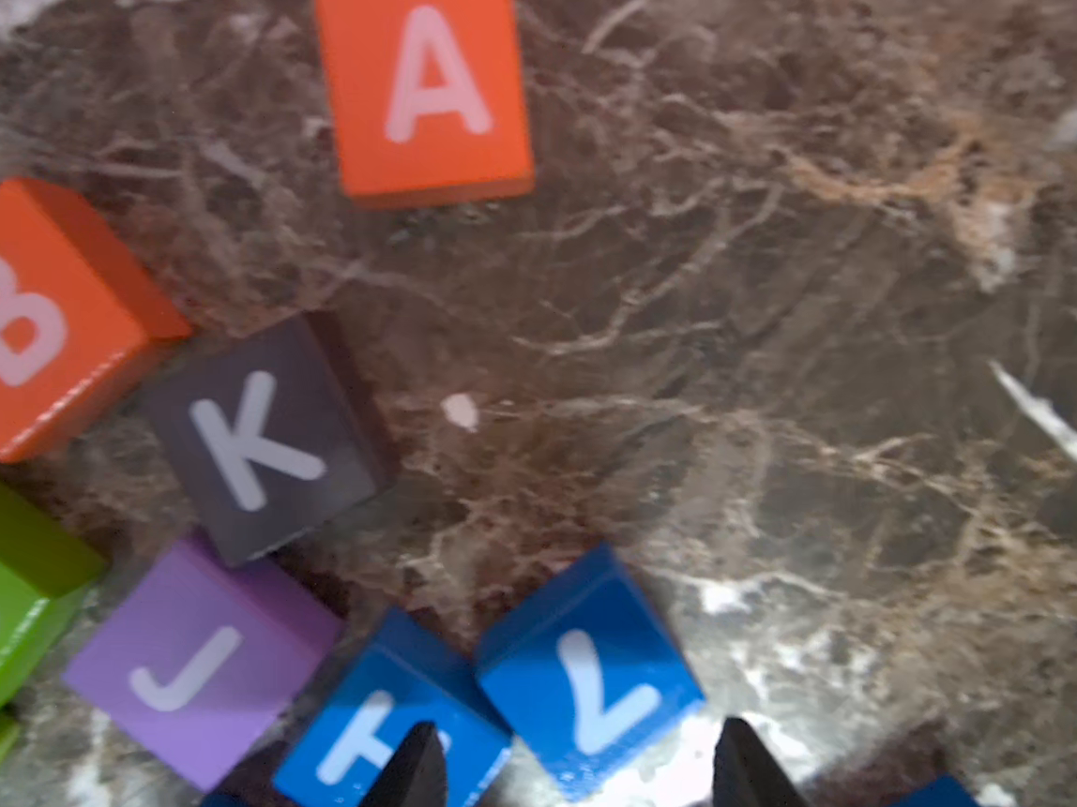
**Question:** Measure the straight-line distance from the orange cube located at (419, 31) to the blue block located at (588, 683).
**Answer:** about 10.2 cm

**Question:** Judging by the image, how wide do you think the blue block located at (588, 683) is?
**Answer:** about 3.0 cm

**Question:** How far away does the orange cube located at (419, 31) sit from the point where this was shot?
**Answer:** about 9.5 cm

